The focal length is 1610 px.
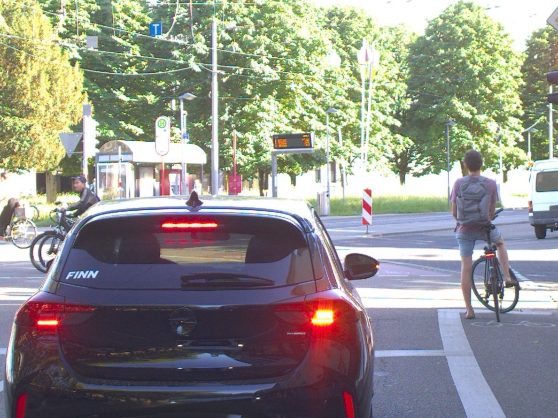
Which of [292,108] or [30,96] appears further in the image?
[292,108]

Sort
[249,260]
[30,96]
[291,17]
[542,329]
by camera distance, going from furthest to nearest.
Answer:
[291,17]
[30,96]
[542,329]
[249,260]

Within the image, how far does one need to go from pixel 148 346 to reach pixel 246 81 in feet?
230

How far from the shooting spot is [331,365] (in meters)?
7.01

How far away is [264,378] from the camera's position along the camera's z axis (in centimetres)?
695

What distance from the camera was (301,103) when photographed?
7934 cm

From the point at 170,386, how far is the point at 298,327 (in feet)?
2.00

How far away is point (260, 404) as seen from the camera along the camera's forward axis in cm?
688

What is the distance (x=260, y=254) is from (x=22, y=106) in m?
57.2

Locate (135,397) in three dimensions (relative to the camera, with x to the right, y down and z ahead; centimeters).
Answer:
(-62, 81, 696)

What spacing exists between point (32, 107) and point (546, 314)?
155 feet

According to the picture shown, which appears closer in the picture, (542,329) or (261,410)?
(261,410)

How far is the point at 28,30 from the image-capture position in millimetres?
63860

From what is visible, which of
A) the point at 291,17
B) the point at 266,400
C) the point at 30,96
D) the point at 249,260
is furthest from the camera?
the point at 291,17

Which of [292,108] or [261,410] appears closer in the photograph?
[261,410]

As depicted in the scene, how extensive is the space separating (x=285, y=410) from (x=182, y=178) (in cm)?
5674

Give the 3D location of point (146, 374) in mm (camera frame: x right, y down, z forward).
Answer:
(-571, 710, 6942)

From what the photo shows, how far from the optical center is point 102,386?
22.8 feet

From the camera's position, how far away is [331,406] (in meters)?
7.03

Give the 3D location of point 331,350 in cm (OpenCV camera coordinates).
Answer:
(23, 61, 699)

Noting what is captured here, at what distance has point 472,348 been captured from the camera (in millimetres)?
14793

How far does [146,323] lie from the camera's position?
696 centimetres

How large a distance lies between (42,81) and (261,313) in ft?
186
